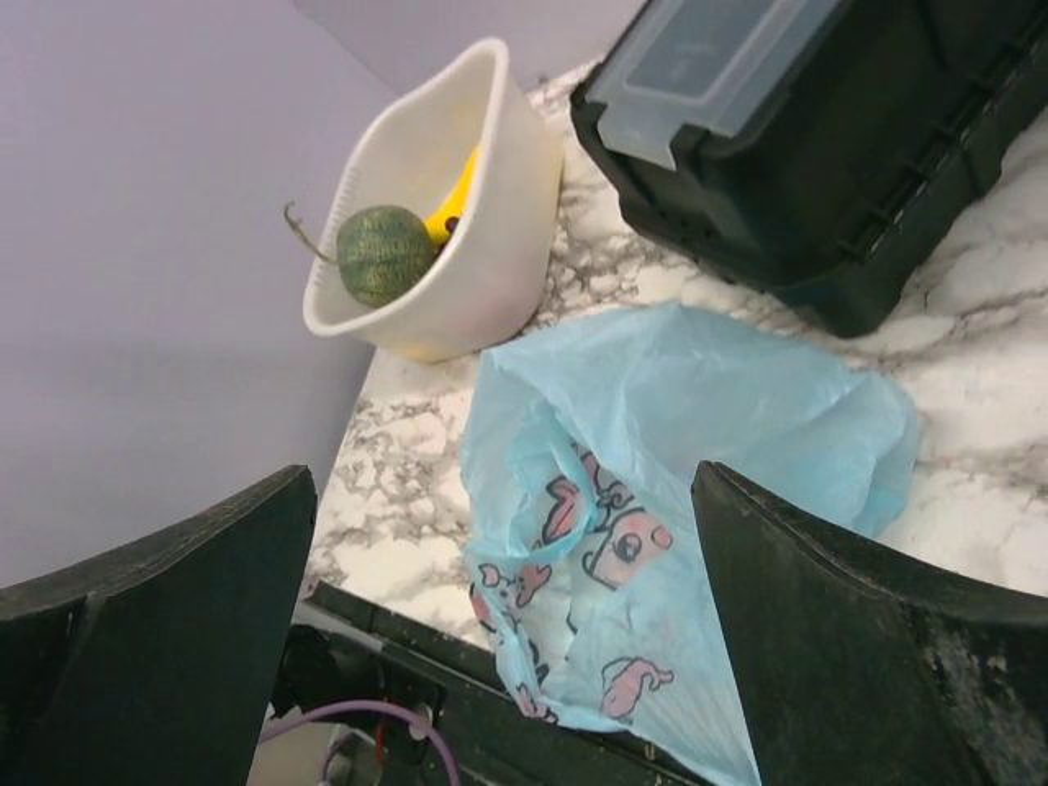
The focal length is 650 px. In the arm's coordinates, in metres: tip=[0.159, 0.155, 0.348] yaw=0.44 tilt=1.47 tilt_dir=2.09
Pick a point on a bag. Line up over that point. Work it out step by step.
Bag: at (598, 413)
Where the gripper would land: (894, 670)
Error right in the picture ≈ -0.075 m
Error up in the picture ≈ 0.122 m
Picture right, in the arm's axes = (cos(yaw), sin(yaw)) = (cos(0.44), sin(0.44)) = (0.905, 0.426)
Picture up, in the arm's axes = (-sin(yaw), cos(yaw)) = (-0.426, 0.905)
Move = error right × picture right + error up × picture up = -0.075 × (0.905, 0.426) + 0.122 × (-0.426, 0.905) = (-0.120, 0.078) m
Target = tip + move = (0.159, 0.155) + (-0.120, 0.078) = (0.039, 0.233) m
Distance to move = √((-0.120)² + 0.078²) = 0.143 m
Already lined up (within 0.02 m)? 0.143 ≥ 0.02, so no
